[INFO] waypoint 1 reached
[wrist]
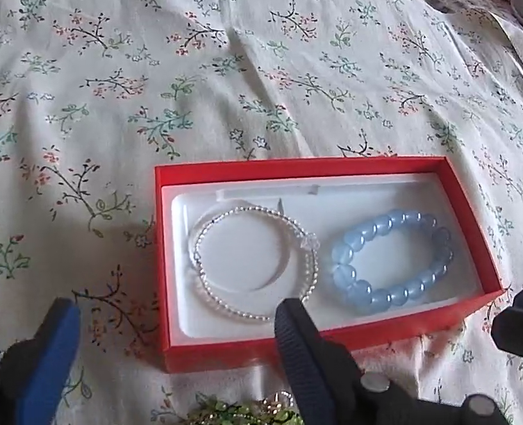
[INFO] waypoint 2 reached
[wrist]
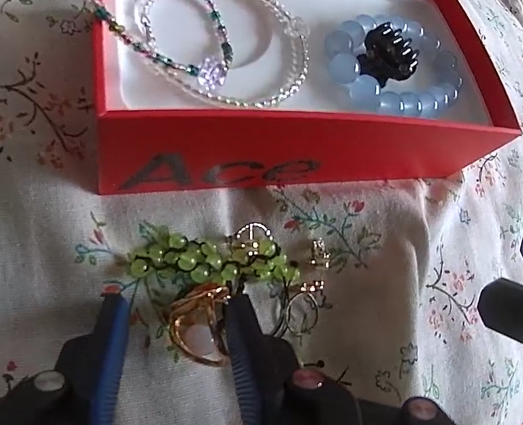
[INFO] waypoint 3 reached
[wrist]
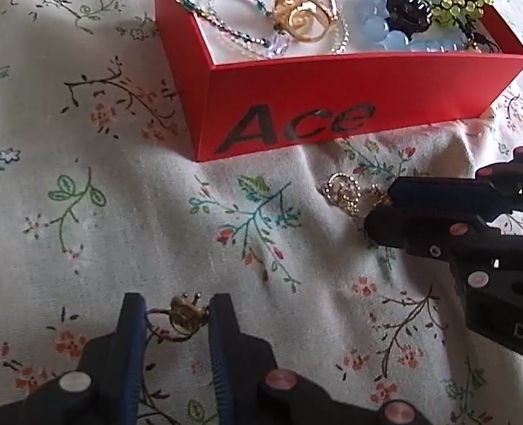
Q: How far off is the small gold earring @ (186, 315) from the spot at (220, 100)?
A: 7.3 cm.
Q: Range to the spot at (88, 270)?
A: 12.8 cm.
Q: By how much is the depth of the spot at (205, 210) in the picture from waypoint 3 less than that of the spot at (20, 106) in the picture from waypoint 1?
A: 10.6 cm.
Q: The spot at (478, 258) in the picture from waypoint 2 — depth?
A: 19.9 cm.
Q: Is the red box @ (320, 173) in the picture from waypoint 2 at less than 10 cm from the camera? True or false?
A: False.
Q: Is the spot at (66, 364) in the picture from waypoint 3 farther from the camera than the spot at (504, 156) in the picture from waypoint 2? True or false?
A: False.
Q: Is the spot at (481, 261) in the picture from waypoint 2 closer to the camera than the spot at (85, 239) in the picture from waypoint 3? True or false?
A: False.
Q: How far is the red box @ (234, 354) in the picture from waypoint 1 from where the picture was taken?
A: 16.0 cm.
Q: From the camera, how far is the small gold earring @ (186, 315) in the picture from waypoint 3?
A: 13.1 cm.
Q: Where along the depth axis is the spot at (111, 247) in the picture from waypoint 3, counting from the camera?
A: 13.3 cm.
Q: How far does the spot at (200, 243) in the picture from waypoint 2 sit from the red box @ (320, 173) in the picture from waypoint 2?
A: 5.4 cm.
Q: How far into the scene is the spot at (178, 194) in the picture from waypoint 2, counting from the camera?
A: 14.1 cm.
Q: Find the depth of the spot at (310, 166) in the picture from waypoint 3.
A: 17.0 cm.
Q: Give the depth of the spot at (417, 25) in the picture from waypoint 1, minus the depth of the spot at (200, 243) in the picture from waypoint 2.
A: 30.0 cm.
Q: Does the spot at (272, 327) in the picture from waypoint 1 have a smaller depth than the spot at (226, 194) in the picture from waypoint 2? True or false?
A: False.
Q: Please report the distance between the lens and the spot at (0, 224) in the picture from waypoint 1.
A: 19.9 cm.
